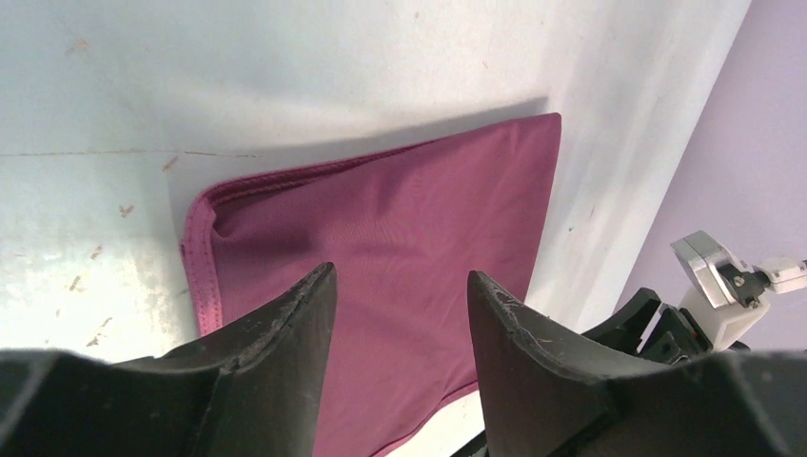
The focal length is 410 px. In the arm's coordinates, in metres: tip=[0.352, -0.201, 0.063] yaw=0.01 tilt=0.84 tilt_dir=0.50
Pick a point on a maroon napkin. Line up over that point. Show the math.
Maroon napkin: pixel (422, 213)
Where the gripper would land: (326, 233)
Gap right in the picture ≈ 0.062 m
Gap up in the picture ≈ -0.013 m, after correcting for the viewing angle (in raw pixels, the point is above the landing spot)
Picture right, in the arm's axes = (cos(yaw), sin(yaw)) = (cos(0.01), sin(0.01)) = (1.000, 0.010)
Picture up, in the arm's axes = (-sin(yaw), cos(yaw)) = (-0.010, 1.000)
Move = gap right × picture right + gap up × picture up = 0.062 × (1.000, 0.010) + (-0.013) × (-0.010, 1.000) = (0.062, -0.012) m
Target = tip + move = (0.352, -0.201) + (0.062, -0.012) = (0.414, -0.213) m
Distance to move = √(0.062² + (-0.012)²) = 0.063 m
Lined up to begin with (within 0.02 m)? 0.063 ≥ 0.02, so no
